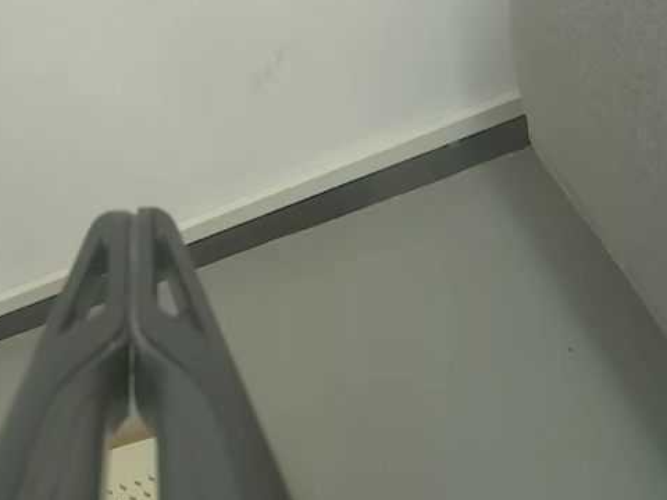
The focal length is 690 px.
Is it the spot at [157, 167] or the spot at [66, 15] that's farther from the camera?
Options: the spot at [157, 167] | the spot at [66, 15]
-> the spot at [157, 167]
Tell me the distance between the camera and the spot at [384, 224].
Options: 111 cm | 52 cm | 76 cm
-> 76 cm
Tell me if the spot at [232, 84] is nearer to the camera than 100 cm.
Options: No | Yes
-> Yes
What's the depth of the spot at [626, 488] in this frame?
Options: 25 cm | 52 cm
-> 52 cm
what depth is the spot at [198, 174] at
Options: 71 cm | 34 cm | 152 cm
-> 71 cm
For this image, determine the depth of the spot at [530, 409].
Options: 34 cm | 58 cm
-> 58 cm
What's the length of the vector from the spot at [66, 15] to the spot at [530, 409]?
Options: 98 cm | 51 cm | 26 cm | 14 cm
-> 51 cm
